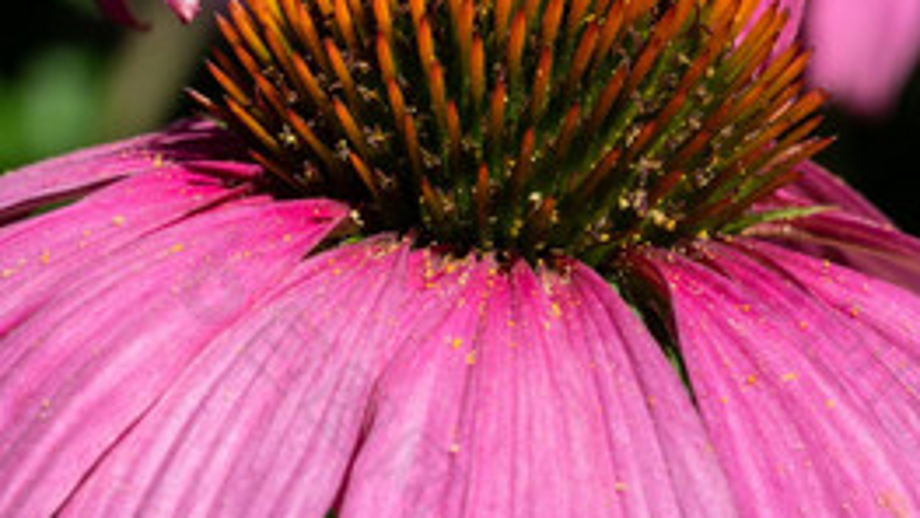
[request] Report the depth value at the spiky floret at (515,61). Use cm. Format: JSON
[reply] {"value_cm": 20.7}
